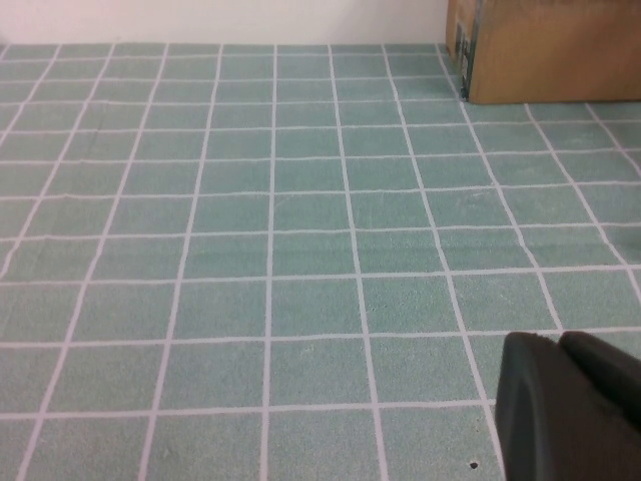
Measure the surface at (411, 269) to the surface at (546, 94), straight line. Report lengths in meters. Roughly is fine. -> 0.22 m
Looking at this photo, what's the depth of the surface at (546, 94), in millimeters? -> 466 mm
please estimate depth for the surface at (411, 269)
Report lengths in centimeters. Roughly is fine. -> 34 cm
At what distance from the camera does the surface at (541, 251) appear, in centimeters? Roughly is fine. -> 35 cm
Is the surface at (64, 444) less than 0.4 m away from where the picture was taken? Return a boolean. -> true
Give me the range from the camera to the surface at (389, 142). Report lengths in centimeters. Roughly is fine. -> 44 cm
